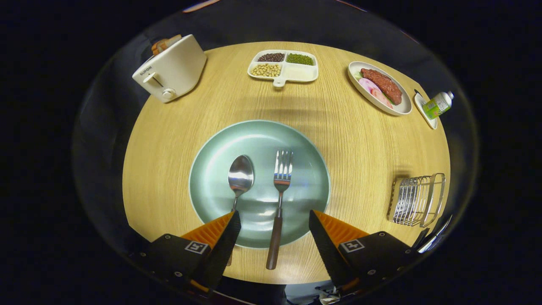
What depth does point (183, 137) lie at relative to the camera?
0.761 feet

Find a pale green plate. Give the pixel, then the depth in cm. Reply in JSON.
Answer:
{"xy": [211, 170], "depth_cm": 20.5}

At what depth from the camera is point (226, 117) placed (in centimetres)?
23.8

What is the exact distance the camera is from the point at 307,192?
193mm

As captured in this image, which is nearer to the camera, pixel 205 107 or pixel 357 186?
pixel 357 186

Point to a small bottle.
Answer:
(438, 104)

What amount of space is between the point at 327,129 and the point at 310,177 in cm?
10.2

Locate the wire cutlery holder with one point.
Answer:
[417, 199]

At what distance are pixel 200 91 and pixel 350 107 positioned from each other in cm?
34.0

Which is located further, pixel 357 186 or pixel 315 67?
pixel 315 67

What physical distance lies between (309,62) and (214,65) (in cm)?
26.7

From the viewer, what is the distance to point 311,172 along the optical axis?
197 millimetres

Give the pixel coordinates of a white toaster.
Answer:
(172, 70)

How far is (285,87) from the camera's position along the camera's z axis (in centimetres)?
25.1

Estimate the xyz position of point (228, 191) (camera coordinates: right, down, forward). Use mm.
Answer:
(-71, 59, 201)

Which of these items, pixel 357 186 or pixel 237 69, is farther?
pixel 237 69

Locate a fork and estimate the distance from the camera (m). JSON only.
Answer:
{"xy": [280, 186], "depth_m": 0.196}

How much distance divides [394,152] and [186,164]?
41.2cm

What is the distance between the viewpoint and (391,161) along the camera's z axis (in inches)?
8.07

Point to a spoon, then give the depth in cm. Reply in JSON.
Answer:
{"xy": [240, 176], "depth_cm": 19.8}

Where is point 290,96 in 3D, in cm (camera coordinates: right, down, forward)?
(3.1, -13.8, 24.5)

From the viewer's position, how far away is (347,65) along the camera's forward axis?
0.27 m

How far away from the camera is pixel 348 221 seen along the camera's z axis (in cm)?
18.8
